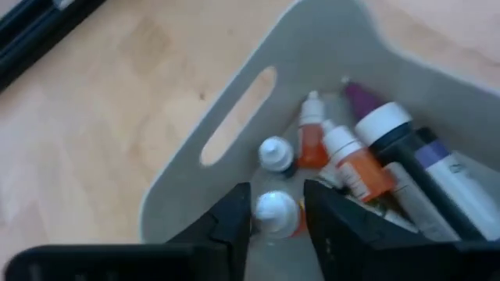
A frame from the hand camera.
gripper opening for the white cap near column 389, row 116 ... 14 mm
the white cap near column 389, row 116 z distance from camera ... 128 mm
